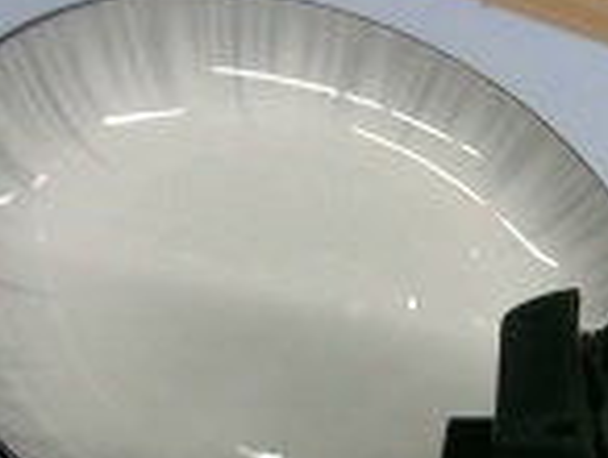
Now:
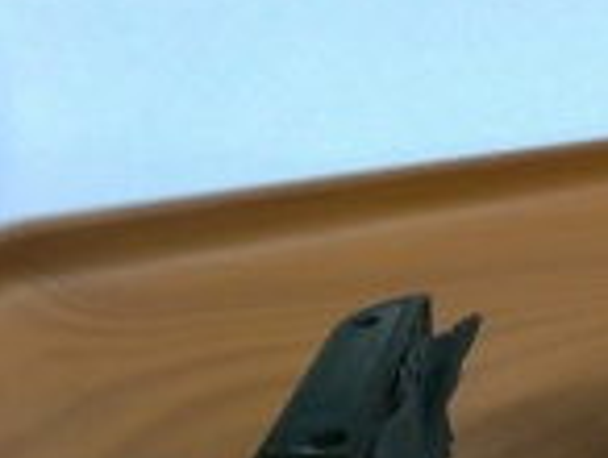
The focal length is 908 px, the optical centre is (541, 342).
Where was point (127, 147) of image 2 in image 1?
out of view
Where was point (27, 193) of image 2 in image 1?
out of view
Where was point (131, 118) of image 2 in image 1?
out of view
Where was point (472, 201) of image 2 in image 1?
out of view
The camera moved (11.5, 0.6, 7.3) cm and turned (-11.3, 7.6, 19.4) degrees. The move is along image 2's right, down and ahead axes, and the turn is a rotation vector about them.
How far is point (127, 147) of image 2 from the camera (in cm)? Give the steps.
Match in image 1: out of view, so can't triangulate
Depth ≈ 21.3 cm
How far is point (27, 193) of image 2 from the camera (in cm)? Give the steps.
Match in image 1: out of view, so can't triangulate
Depth ≈ 19.7 cm
